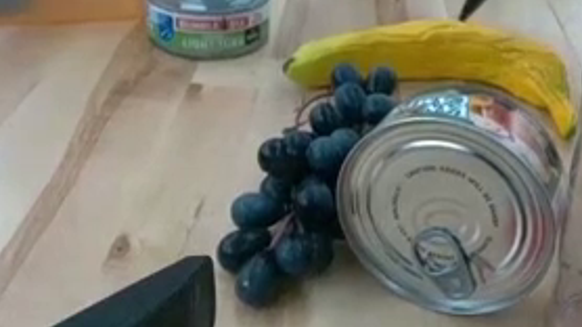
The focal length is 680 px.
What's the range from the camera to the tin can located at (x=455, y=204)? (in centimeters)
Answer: 24.4
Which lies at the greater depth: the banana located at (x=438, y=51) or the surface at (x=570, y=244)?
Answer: banana located at (x=438, y=51)
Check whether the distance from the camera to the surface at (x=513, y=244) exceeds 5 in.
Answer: Yes
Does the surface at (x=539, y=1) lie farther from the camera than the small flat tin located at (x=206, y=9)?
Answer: Yes
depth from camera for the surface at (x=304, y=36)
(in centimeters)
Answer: 49.4
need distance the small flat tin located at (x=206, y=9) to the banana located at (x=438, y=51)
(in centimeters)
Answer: 15.5
